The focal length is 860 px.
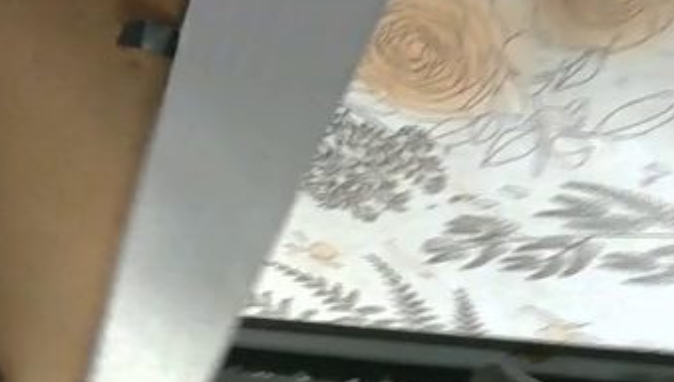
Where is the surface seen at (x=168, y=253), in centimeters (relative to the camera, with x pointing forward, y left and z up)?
(11.4, 2.3, -0.8)

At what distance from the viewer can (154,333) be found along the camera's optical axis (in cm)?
12.5

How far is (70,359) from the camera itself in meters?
0.135

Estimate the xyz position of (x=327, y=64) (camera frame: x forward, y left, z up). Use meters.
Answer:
(0.091, 0.001, 0.013)

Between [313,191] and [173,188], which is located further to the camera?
[313,191]

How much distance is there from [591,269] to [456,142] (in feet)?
0.167

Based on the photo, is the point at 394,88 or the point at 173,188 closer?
the point at 173,188

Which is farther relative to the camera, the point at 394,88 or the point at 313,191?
the point at 313,191

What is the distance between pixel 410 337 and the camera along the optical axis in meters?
0.289

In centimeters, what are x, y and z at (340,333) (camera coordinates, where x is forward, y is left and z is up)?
(30.6, -0.1, -5.1)

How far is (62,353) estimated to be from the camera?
134 millimetres

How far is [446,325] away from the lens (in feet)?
0.900

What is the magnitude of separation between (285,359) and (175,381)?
0.207m

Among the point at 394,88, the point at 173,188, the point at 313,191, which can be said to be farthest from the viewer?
the point at 313,191

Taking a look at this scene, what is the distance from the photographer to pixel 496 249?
24.0cm

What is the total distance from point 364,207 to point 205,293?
132 mm

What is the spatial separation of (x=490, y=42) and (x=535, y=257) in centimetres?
6.9

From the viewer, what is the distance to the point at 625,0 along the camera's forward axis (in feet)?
0.567

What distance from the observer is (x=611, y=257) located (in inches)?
8.83

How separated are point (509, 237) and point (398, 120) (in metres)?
0.045

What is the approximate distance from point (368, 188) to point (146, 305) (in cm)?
12.6

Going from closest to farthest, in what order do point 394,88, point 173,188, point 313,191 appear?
point 173,188
point 394,88
point 313,191

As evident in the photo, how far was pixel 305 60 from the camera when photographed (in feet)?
0.301
